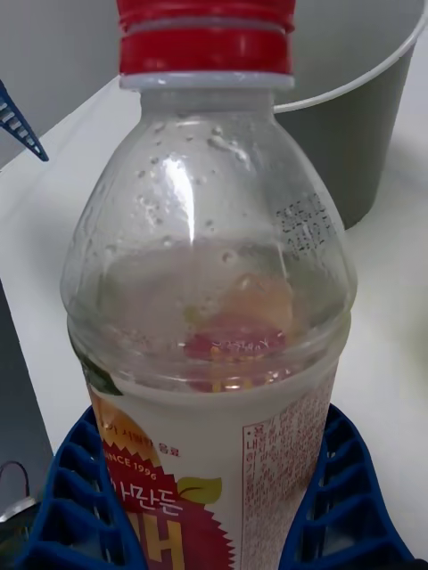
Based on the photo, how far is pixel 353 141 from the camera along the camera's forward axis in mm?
302

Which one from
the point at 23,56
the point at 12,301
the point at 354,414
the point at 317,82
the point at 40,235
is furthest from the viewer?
the point at 23,56

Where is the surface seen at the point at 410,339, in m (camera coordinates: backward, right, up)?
(-0.372, 0.215, -0.056)

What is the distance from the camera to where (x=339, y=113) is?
0.27 meters

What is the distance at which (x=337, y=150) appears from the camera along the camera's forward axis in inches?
12.04

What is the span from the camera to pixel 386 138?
34.8 cm

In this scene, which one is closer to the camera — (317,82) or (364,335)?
(364,335)

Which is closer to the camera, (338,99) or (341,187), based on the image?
(338,99)

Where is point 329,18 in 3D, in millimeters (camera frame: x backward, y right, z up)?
(-372, 128, 290)

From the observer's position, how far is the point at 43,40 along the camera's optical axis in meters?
0.75

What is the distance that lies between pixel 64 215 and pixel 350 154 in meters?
0.53

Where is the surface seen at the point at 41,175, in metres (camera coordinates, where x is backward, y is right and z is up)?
(-0.737, -0.358, 0.237)

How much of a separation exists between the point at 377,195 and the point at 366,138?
173 millimetres

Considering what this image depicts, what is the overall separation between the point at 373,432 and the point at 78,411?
35.7cm

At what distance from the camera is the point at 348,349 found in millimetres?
390

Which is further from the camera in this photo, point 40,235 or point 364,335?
point 40,235

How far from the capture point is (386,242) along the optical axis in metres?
0.43

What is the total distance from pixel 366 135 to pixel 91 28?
0.77 metres

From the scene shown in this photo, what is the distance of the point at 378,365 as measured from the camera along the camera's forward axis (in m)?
0.37

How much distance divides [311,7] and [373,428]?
1.460 feet

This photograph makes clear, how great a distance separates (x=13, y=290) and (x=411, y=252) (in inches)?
23.98

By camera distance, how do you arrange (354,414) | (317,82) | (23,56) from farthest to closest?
(23,56), (317,82), (354,414)

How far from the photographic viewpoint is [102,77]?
85.8 cm
